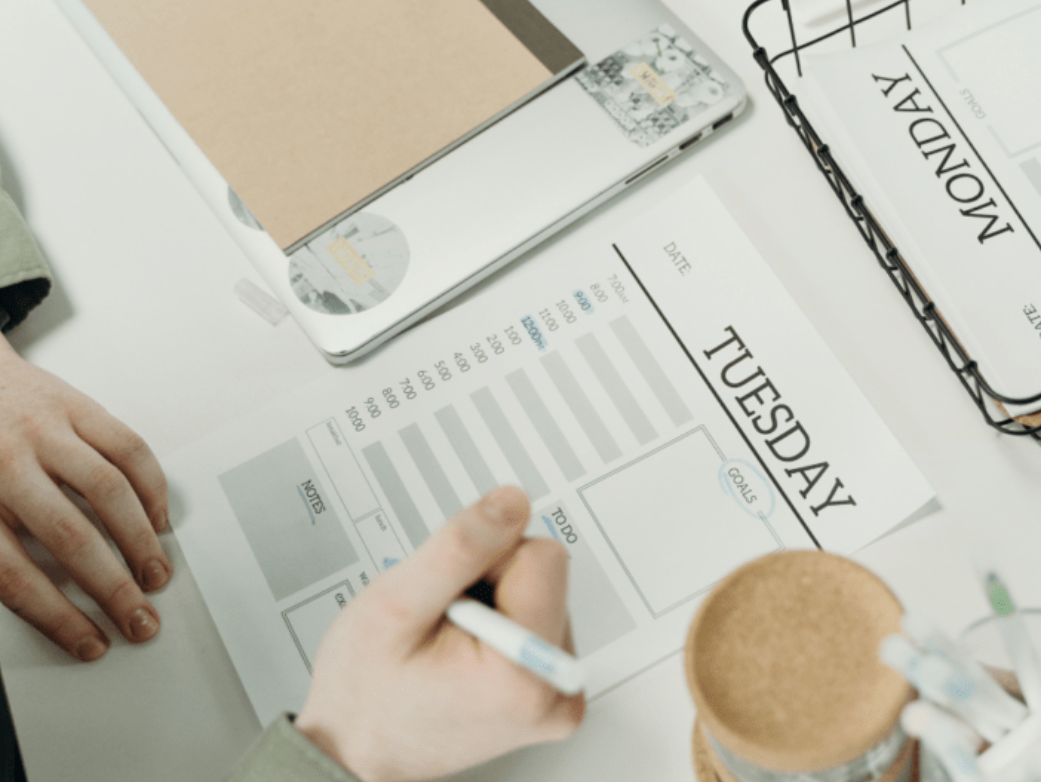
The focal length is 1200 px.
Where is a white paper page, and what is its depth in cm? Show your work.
Pixel: (567, 417)
Endpoints: (184, 539), (845, 376)
Span in the image = sqrt((845 - 184)^2 + (539 - 376)^2) = 681 px
Physical span ≈ 30.0 cm
Depth = focal length * physical span / span in the image = 1200 * 30.0 / 681 = 52.9 cm
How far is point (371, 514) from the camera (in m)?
0.527
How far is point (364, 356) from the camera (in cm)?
56.1
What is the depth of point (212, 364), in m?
0.576
